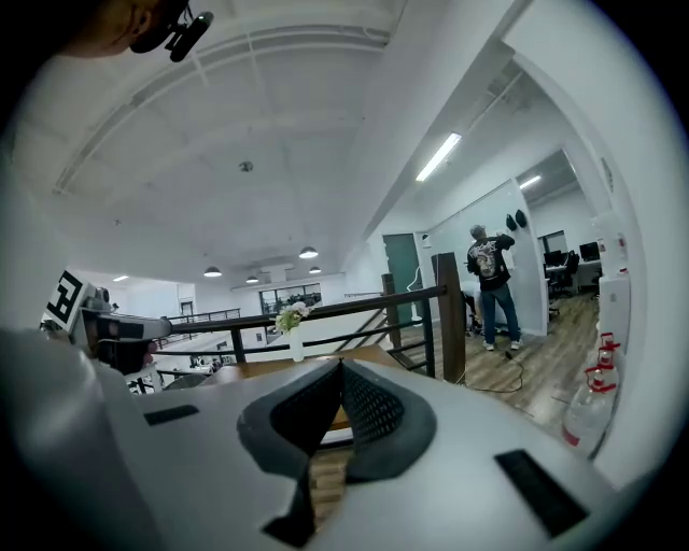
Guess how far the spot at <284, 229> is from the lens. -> 16.4ft
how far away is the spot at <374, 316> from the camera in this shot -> 8.3ft
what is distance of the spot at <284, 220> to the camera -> 14.8ft
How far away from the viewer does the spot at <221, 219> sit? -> 11.9ft
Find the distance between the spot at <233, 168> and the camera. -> 7.5ft
